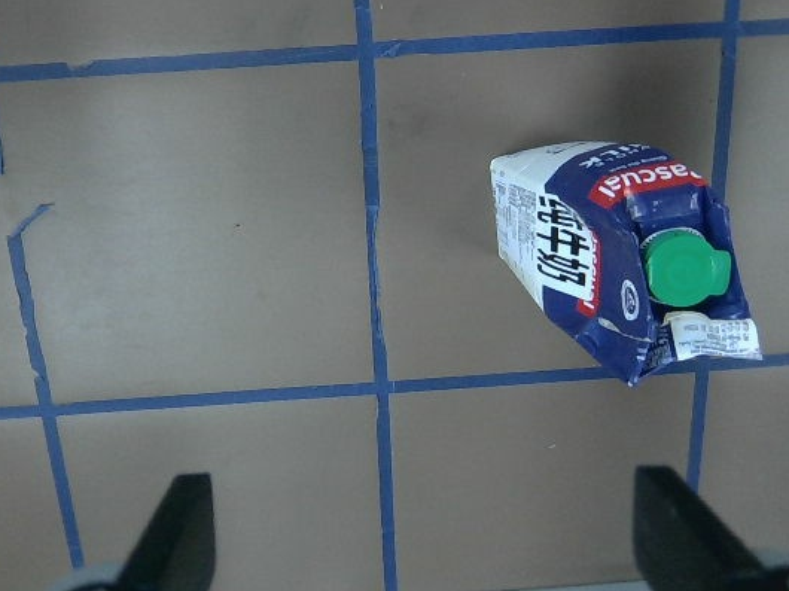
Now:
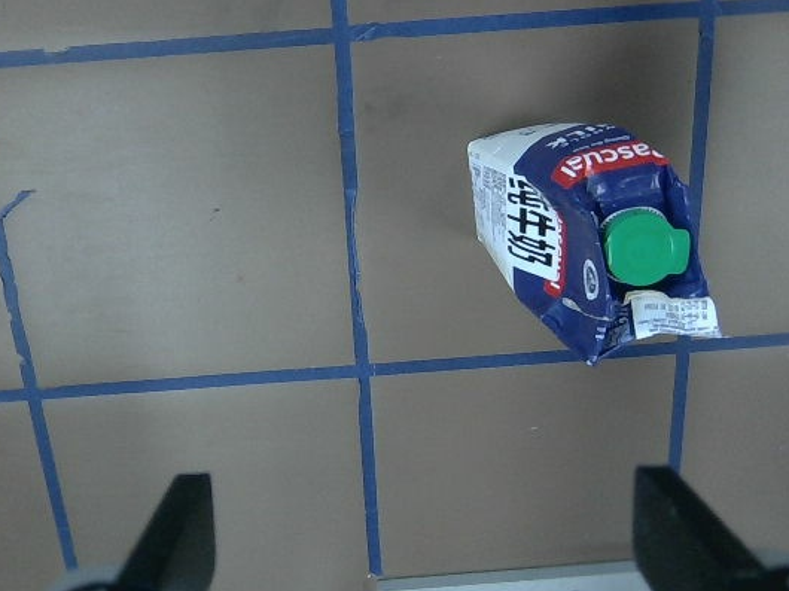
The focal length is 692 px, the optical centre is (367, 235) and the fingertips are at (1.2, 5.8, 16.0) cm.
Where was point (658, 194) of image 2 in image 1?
[697, 215]
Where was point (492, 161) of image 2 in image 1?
[518, 179]
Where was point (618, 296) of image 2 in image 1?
[658, 317]
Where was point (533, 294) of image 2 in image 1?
[565, 313]
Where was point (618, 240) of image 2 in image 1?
[660, 261]
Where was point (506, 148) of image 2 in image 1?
[534, 166]
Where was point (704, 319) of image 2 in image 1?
[746, 340]
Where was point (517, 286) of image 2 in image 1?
[547, 305]
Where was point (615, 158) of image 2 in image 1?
[653, 179]
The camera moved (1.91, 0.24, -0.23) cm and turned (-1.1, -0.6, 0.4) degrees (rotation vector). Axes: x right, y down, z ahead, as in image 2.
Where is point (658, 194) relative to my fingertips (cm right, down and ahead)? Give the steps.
Same point in image 1: (697, 215)
Lens distortion: small
With the camera's turn undone = (697, 215) rotated by (1.1, 0.6, -0.4) degrees = (706, 199)
Shift in x = 706 - 658 = 48 px
Pixels from centre = 706 - 367 = 339 px
Depth = (focal length * move right - pixels from centre * move ahead) / shift = (692 * 1.91 - 339 * (-0.23)) / 48 = (1321.72 - (-77.97)) / 48 = 1399.69 / 48 = 29.2 cm
Right of the camera = (x - centre x) * depth / focal length = (658 - 367) * 29.2 / 692 = 12.3 cm
Down from the camera = (y - centre y) * depth / focal length = (194 - 235) * 29.2 / 692 = -1.7 cm
Offset = (right, down, depth) - fingertips = (12.3, -1.7, 29.2) - (1.2, 5.8, 16.0) = (11.1, -7.5, 13.2) cm
Would the fingertips close on that exact spot? no
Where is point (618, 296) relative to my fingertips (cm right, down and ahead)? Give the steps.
Same point in image 1: (658, 317)
Lens distortion: small
With the camera's turn undone = (658, 317) rotated by (1.1, 0.6, -0.4) degrees = (666, 302)
Shift in x = 666 - 618 = 48 px
Pixels from centre = 666 - 367 = 299 px
Depth = (focal length * move right - pixels from centre * move ahead) / shift = (692 * 1.91 - 299 * (-0.23)) / 48 = (1321.72 - (-68.77)) / 48 = 1390.49 / 48 = 29.0 cm
Right of the camera = (x - centre x) * depth / focal length = (618 - 367) * 29.0 / 692 = 10.5 cm
Down from the camera = (y - centre y) * depth / focal length = (296 - 235) * 29.0 / 692 = 2.6 cm
Offset = (right, down, depth) - fingertips = (10.5, 2.6, 29.0) - (1.2, 5.8, 16.0) = (9.3, -3.2, 13.0) cm
Would the fingertips close on that exact spot? no
